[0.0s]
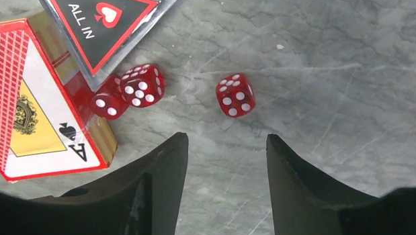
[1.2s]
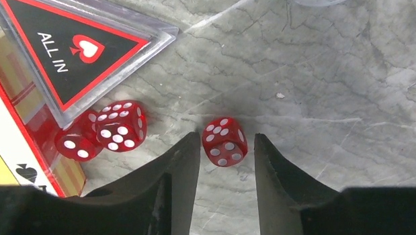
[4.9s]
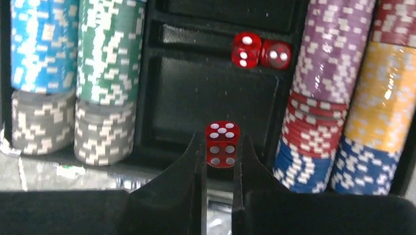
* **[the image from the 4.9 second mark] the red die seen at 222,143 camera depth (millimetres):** 128
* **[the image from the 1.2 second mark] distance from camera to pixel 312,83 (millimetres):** 134
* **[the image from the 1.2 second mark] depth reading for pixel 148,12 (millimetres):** 117
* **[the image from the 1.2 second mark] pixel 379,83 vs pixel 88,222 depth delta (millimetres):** 85
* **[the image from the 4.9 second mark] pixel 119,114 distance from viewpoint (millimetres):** 200
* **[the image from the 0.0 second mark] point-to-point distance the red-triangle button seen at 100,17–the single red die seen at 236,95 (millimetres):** 75
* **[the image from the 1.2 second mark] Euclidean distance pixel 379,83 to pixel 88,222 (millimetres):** 136
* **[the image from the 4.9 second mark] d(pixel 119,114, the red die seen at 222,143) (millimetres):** 98
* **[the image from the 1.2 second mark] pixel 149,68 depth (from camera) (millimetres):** 132
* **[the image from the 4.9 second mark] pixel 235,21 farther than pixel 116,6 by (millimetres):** 29
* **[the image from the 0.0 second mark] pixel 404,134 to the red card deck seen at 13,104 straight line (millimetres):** 230
